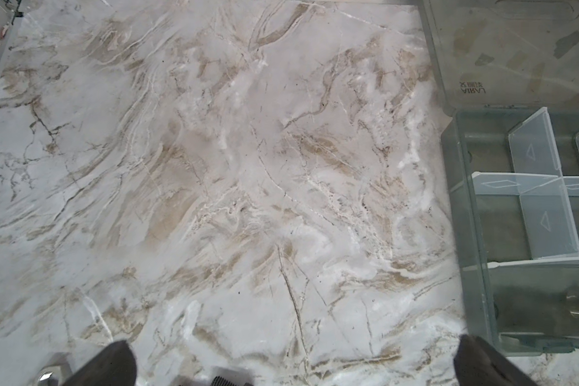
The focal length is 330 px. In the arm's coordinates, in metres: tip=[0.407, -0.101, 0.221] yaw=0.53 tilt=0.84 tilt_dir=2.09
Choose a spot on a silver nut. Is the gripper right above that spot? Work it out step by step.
Silver nut: pixel (51, 376)
Going straight down, the gripper lands at: (291, 329)
Gap right in the picture ≈ -0.202 m
Gap up in the picture ≈ -0.032 m
Picture right, in the arm's axes = (cos(yaw), sin(yaw)) = (cos(0.53), sin(0.53)) = (0.863, 0.506)
Picture up, in the arm's axes = (-sin(yaw), cos(yaw)) = (-0.506, 0.863)
Move = gap right * picture right + gap up * picture up = -0.202 * (0.863, 0.506) + (-0.032) * (-0.506, 0.863) = (-0.158, -0.130) m
New position = tip + move = (0.407, -0.101) + (-0.158, -0.130) = (0.249, -0.231) m
Distance to move = sqrt((-0.158)^2 + (-0.130)^2) = 0.205 m
Lined up (within 0.02 m)? 0.205 >= 0.02, so no
